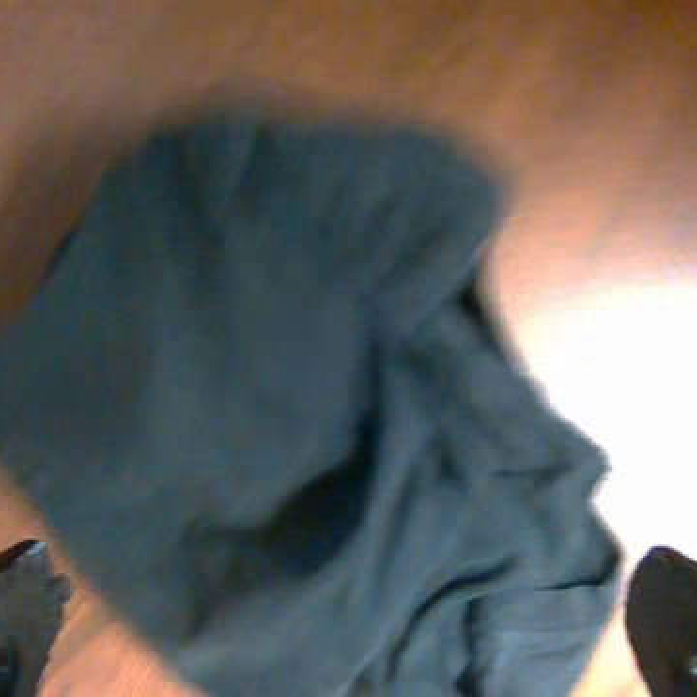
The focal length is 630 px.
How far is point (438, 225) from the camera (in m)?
0.259
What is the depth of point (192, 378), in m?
0.241
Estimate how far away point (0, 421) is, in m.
0.246
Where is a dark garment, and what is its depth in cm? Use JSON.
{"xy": [303, 473], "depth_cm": 24.8}
